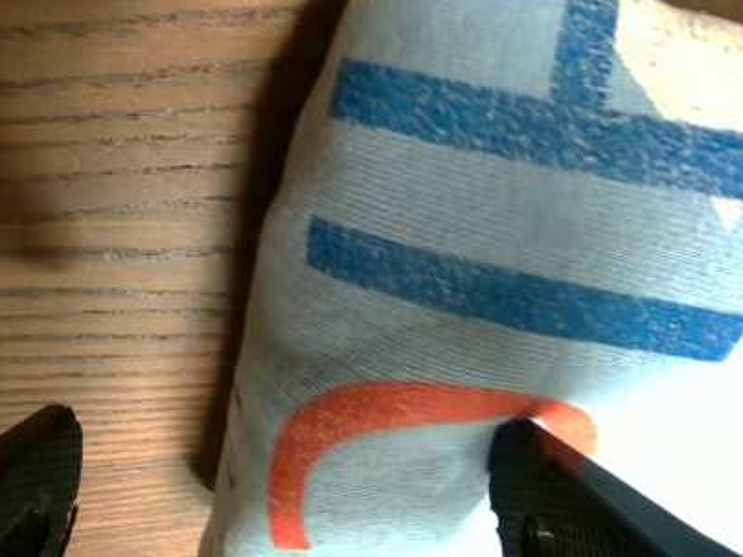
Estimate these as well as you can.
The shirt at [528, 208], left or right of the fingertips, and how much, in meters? 0.034 meters to the right
